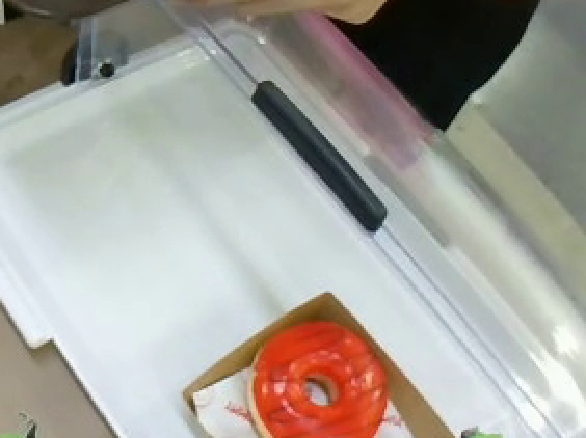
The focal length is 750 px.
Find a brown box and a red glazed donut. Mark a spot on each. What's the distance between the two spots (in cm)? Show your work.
Brown box: pixel (429, 428), depth ~ 48.4 cm
Red glazed donut: pixel (323, 351), depth ~ 48.0 cm
Offset in the image plane ~ 9.2 cm
Depth offset = 48.4 - 48.0 = 0.4 cm
Straight-line distance = sqrt(offset in the image plane**2 + depth offset**2) = sqrt(9.2**2 + 0.4**2) = 9.2 cm
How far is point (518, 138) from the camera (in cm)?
200.1
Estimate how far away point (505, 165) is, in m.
1.880
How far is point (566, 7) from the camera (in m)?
2.359
